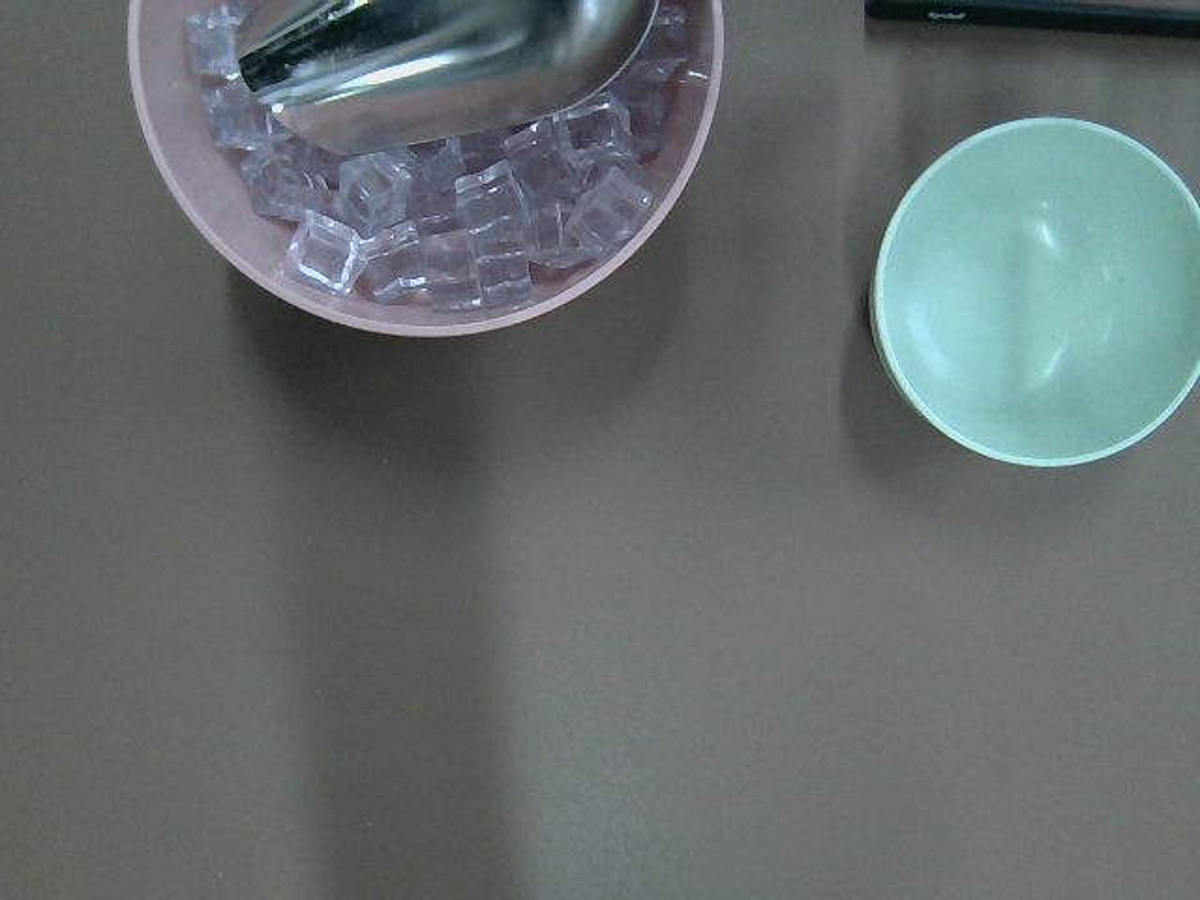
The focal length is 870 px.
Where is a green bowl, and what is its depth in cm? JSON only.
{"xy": [1035, 291], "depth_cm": 38.8}
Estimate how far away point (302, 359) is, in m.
0.392
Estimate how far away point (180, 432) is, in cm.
39.2
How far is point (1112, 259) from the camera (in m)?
0.371
